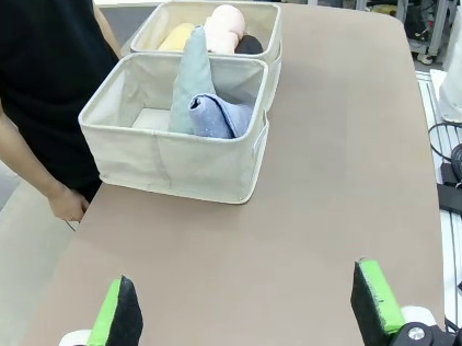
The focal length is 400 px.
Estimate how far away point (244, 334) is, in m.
0.499
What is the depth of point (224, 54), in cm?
70.2
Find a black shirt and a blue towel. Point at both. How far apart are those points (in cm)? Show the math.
Black shirt: pixel (11, 22), depth ≈ 62.2 cm
Blue towel: pixel (218, 118), depth ≈ 56.3 cm
Offset in the image plane ≈ 41.1 cm
Depth offset = 62.2 - 56.3 = 5.9 cm
Straight-line distance = √(offset in the image plane² + depth offset²) = √(41.1² + 5.9²) = 41.5 cm
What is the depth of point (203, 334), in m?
0.506
